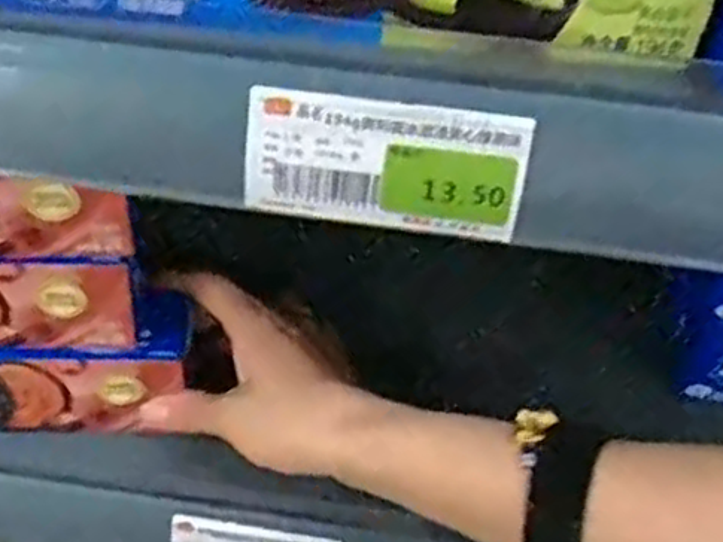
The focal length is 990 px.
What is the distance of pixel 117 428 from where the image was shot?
0.476 meters

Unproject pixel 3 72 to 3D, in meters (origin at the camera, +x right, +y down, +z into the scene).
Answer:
(-0.111, -0.062, 0.301)

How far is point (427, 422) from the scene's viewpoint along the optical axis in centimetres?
39.4

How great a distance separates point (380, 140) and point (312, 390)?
0.155 m

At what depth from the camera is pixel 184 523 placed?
462 millimetres

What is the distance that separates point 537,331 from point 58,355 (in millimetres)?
257

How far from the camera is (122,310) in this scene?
43.8 centimetres

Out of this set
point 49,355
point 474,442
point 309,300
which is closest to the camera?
point 474,442

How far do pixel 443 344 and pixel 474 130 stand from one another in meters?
0.295

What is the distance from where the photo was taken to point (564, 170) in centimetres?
30.0

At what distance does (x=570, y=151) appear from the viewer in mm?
298

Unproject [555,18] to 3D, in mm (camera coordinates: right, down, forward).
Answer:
(55, -73, 288)

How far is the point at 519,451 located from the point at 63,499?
224mm

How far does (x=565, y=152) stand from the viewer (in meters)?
0.298

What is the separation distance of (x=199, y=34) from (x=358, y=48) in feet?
0.156

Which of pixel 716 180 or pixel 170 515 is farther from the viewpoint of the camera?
pixel 170 515

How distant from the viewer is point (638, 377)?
1.756 ft

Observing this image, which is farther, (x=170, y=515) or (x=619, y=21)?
(x=170, y=515)

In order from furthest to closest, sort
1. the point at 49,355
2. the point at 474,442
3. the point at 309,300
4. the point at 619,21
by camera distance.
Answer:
the point at 309,300
the point at 49,355
the point at 474,442
the point at 619,21

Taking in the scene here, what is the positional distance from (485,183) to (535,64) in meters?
0.037

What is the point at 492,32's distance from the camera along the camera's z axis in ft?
0.951

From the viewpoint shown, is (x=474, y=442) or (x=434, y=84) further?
(x=474, y=442)

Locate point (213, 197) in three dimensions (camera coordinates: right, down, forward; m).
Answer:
(-0.047, -0.023, 0.312)
